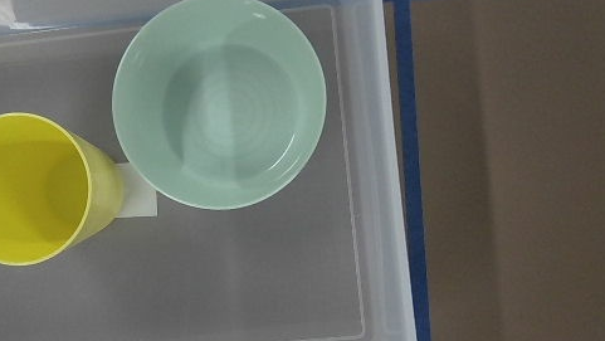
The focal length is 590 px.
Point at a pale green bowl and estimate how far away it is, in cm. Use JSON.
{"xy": [218, 101], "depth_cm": 36.5}
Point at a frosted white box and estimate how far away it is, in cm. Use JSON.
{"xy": [396, 205], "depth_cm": 27.0}
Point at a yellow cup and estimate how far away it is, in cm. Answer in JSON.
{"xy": [20, 190], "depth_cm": 34.9}
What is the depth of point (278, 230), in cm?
36.6
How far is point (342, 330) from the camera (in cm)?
36.3
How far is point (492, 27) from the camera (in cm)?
35.8
